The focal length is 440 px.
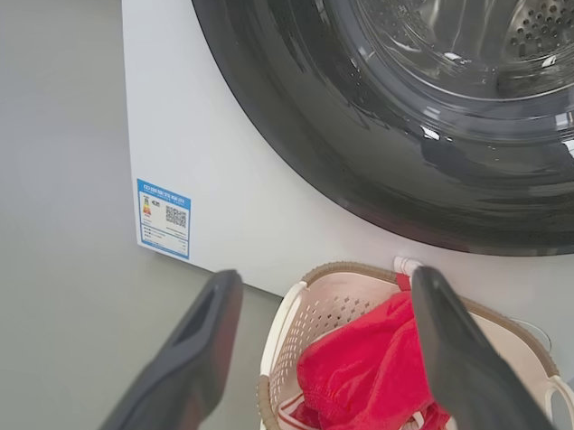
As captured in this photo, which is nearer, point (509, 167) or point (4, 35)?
point (509, 167)

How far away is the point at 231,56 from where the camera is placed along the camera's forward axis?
352mm

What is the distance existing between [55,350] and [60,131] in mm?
415

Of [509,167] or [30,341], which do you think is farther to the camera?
[30,341]

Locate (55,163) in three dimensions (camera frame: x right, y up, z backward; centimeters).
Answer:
(-36.1, 8.1, -72.0)

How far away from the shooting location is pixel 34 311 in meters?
0.538

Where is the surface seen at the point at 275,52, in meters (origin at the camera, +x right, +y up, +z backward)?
(-0.008, 0.127, -0.344)

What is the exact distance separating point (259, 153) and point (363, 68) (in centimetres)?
13.5

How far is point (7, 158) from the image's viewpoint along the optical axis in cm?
70.5

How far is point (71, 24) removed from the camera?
1.015 metres

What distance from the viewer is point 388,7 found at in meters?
0.358

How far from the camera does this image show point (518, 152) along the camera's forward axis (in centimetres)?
35.0

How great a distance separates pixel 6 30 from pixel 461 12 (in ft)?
3.198

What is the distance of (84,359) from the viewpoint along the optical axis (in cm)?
50.7

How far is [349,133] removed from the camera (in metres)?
0.367

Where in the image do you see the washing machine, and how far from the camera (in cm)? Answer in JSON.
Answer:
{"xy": [198, 119], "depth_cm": 44.3}

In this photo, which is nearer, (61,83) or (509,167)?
(509,167)

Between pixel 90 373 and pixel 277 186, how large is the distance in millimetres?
288
